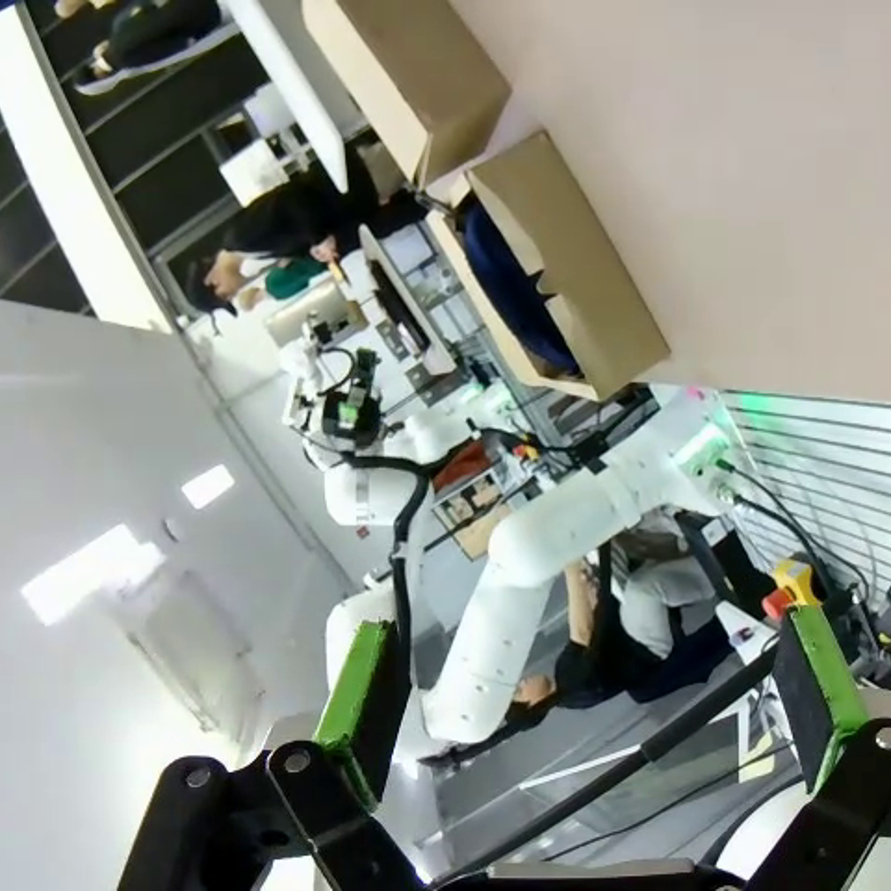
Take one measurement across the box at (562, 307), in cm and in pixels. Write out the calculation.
True size: about 23.7 cm
Opposite edges: (483, 164), (610, 394)
Apparent size = sqrt((610 - 483)^2 + (394 - 164)^2) = 263 px
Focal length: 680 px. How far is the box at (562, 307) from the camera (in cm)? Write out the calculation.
Depth = focal length * true size / apparent size = 680 * 23.7 / 263 = 61.3 cm
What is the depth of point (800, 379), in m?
0.455
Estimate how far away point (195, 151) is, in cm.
547.7
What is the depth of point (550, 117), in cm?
53.1
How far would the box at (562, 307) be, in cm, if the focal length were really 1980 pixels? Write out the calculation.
Depth = focal length * true size / apparent size = 1980 * 23.7 / 263 = 178.4 cm
